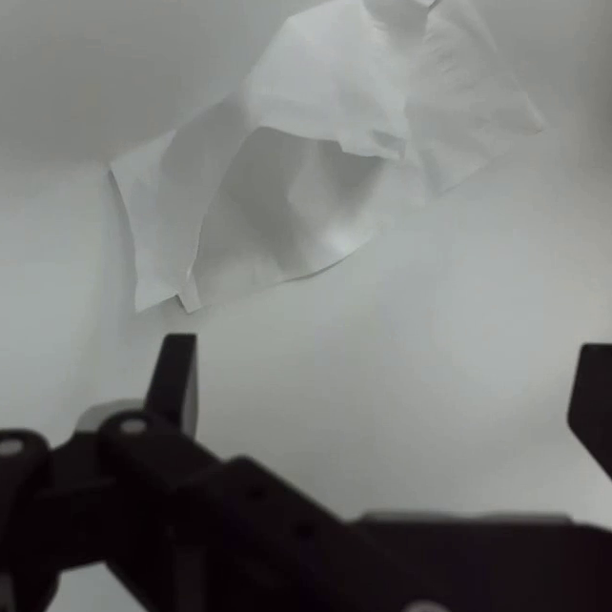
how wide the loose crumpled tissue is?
Something like 10.7 cm.
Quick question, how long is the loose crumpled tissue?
Probably 21.6 cm.
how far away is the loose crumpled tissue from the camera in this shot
Depth: 34.3 cm.
